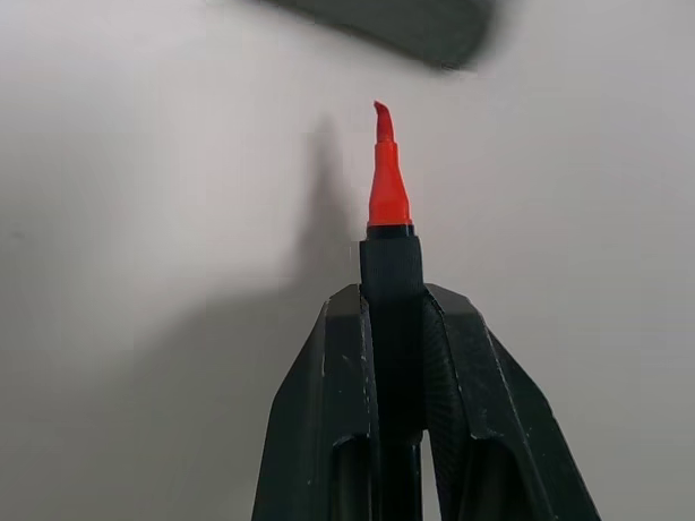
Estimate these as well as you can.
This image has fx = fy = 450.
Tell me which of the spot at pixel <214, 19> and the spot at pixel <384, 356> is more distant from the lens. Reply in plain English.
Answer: The spot at pixel <214, 19> is the farther one.
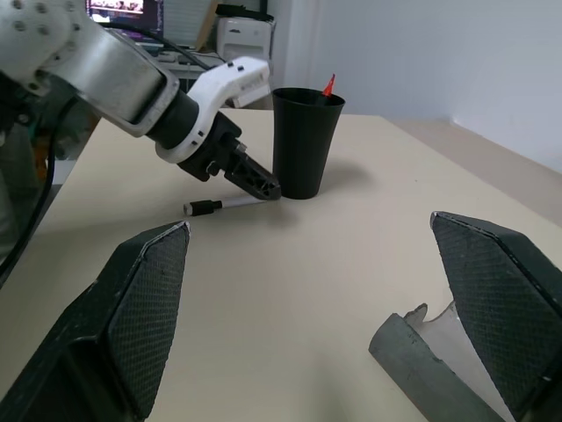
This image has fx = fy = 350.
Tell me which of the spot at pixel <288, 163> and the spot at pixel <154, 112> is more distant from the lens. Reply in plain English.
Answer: The spot at pixel <288, 163> is the farther one.
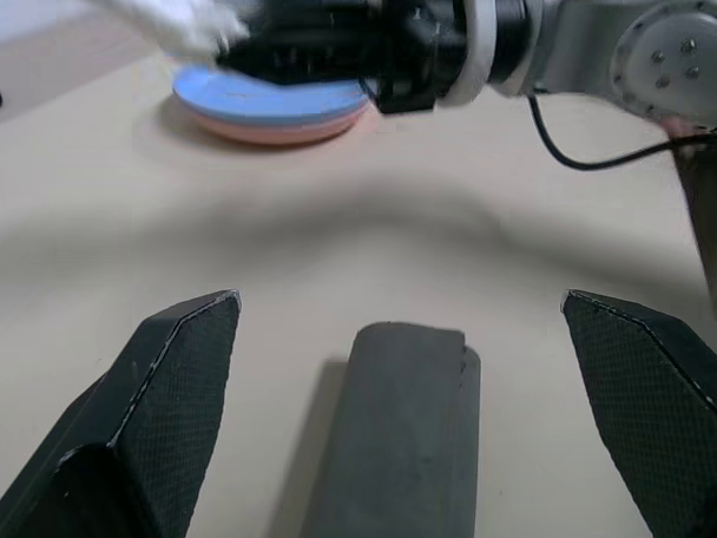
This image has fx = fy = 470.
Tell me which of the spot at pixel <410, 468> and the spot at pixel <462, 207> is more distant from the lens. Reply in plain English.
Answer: The spot at pixel <462, 207> is the farther one.
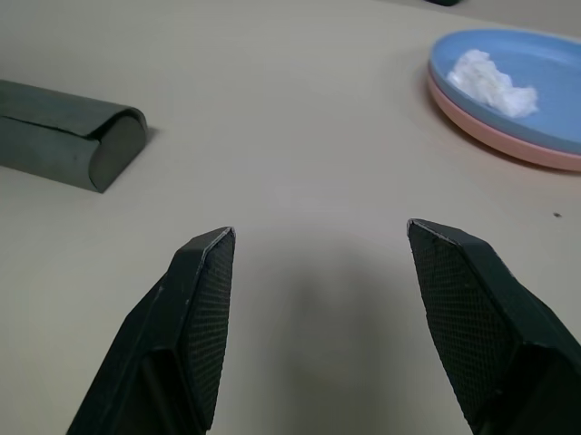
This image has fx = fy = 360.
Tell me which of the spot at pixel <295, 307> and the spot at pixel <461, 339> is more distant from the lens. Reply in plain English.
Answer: The spot at pixel <295, 307> is the farther one.
